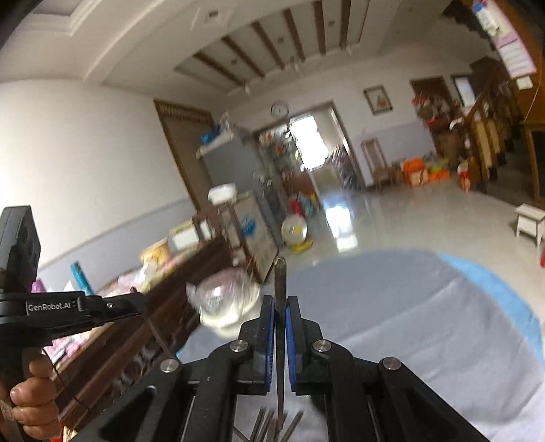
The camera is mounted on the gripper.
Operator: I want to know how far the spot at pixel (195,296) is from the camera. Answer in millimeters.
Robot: 533 mm or so.
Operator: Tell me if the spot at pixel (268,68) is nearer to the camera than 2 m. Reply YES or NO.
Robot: NO
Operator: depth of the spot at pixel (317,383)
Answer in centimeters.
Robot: 5.9 cm, roughly.
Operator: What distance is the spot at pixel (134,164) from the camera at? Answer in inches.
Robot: Close to 72.9 in.
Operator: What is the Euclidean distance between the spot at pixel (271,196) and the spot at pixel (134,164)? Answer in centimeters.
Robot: Around 199.0 cm, point to point.
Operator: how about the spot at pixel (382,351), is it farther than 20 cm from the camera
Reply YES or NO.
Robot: YES
